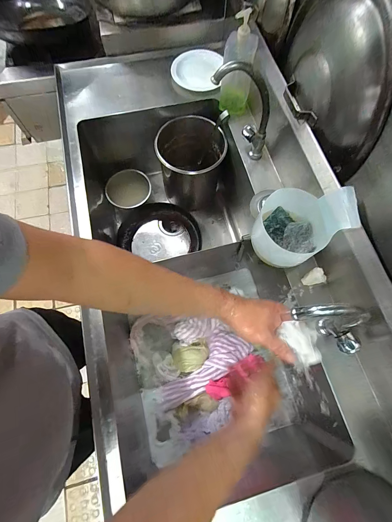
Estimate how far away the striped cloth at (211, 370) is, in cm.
80.4
